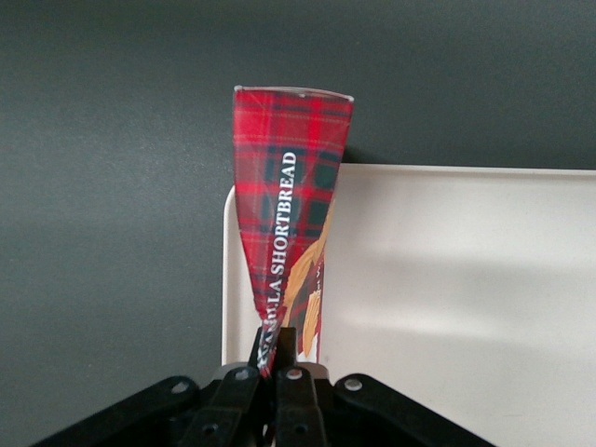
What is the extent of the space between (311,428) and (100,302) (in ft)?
0.71

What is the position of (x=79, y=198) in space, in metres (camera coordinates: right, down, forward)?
(-0.151, -0.020, 0.246)

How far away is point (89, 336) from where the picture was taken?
0.25 meters

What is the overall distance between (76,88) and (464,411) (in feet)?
1.11

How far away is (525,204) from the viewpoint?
23.0 centimetres

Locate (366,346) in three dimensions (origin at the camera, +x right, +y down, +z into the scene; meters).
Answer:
(0.044, 0.079, 0.240)

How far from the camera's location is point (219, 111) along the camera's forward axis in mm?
238

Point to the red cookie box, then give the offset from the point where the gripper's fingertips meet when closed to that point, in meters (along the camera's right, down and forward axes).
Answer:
[290,214], offset (0.008, -0.057, -0.036)

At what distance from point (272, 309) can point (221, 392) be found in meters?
0.03

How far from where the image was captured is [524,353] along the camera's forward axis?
9.24 inches

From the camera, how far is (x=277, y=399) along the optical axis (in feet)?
0.33

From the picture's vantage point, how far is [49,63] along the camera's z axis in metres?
0.24

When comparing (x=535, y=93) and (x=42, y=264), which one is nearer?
(x=535, y=93)

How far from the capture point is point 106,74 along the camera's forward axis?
0.788ft

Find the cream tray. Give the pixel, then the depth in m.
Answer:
[447, 280], 0.235 m

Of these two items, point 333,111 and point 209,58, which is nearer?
point 333,111

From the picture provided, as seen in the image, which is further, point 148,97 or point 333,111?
point 148,97

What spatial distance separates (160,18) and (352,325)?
0.24 metres

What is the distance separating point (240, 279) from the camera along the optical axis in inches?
9.56
